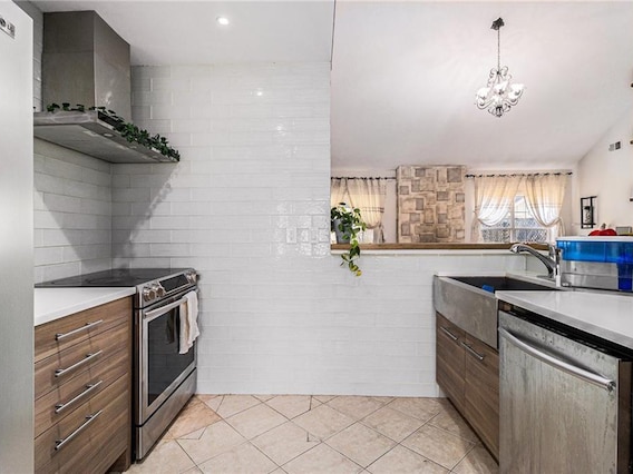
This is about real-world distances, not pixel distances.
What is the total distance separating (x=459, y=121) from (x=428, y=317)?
15.7ft

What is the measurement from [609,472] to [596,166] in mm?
8147

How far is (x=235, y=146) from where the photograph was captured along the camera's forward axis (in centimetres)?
256

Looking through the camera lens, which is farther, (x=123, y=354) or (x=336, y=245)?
(x=336, y=245)

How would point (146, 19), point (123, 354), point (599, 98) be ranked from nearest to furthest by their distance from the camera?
1. point (123, 354)
2. point (146, 19)
3. point (599, 98)

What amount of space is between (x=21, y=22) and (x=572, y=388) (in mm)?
1837

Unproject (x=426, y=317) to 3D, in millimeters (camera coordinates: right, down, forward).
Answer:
(793, 587, 2552)

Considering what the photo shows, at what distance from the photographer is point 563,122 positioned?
21.4ft

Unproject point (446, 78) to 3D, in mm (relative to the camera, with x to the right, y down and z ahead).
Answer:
(1872, -2298, 5103)

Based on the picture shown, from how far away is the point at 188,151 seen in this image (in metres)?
2.56

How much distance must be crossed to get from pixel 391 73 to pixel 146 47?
359 cm

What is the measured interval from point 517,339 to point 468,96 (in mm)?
5146

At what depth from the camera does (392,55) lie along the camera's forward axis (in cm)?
457

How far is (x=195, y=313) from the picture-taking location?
2.30m

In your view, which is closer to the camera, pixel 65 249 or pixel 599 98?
pixel 65 249

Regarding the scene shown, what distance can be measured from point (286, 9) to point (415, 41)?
114 inches

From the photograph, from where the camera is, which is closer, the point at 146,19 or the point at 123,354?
the point at 123,354

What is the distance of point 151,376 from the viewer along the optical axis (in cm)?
183

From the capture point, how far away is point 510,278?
7.92 ft

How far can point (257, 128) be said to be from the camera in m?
2.56

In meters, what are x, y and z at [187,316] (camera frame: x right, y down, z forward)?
(-0.82, 0.51, 2.18)

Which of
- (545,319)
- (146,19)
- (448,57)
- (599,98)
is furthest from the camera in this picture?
(599,98)

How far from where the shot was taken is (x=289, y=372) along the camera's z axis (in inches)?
101
